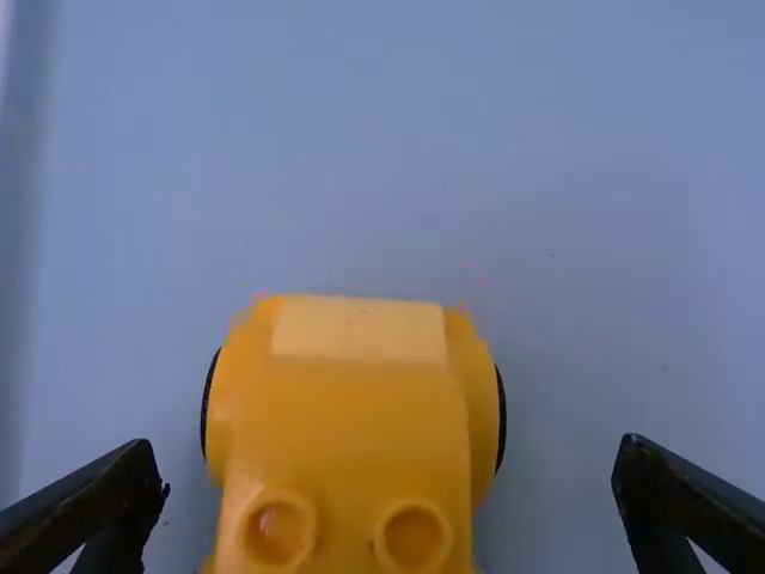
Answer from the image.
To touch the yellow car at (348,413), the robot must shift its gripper 6 mm to the left, 23 mm up and 12 mm back.
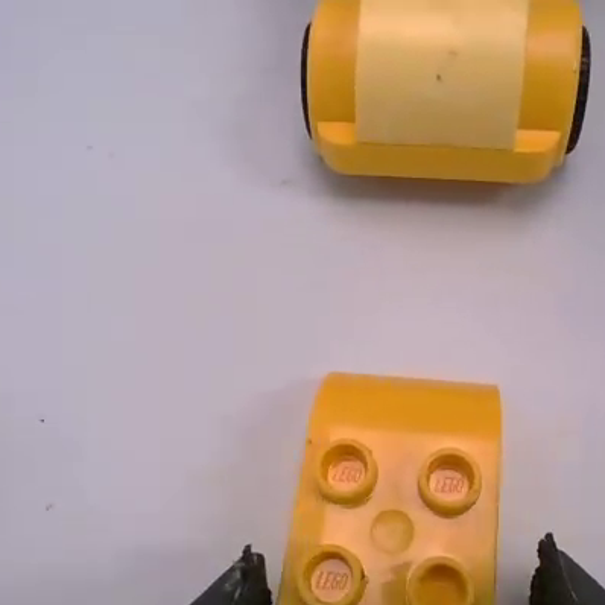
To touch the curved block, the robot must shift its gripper 1 mm to the left, 13 mm up and 2 mm back.
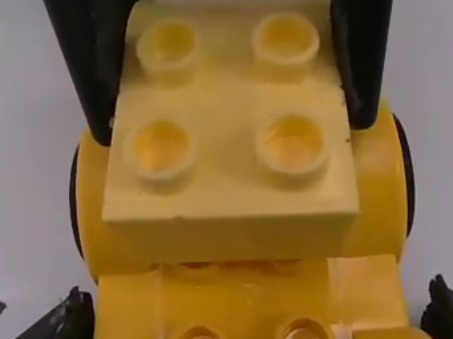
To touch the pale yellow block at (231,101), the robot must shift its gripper 3 mm to the left, 44 mm up and 1 mm back.
